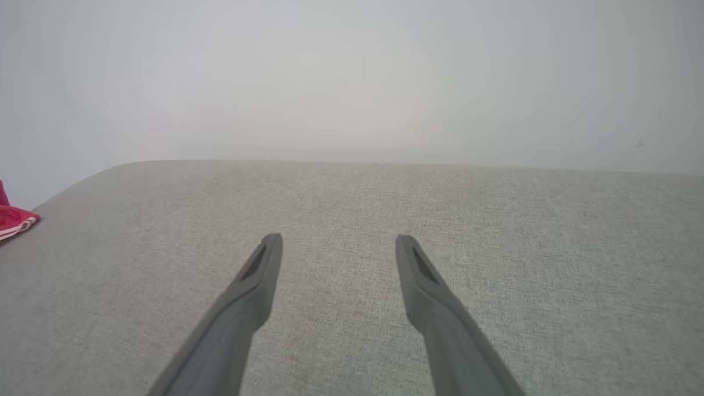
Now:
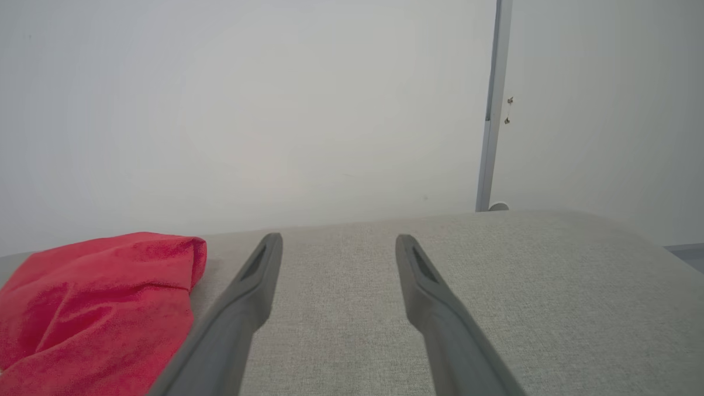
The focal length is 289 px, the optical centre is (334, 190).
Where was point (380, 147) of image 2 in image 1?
[590, 60]
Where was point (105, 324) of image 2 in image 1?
hidden
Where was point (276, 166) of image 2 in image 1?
[419, 81]
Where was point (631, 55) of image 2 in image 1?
out of view
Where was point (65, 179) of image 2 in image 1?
[184, 86]
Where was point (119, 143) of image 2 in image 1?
[236, 44]
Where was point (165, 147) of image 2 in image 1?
[286, 50]
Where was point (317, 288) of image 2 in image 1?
[534, 275]
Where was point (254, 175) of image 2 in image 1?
[388, 92]
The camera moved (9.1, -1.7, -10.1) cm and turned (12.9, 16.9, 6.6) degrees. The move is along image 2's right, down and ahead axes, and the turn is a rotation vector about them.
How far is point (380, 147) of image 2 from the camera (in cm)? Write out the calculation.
In image 1: (590, 60)
Lens distortion: too large to triangulate
Depth: about 53.6 cm
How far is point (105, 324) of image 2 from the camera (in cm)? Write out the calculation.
In image 1: hidden, so can't triangulate
Depth: about 19.2 cm
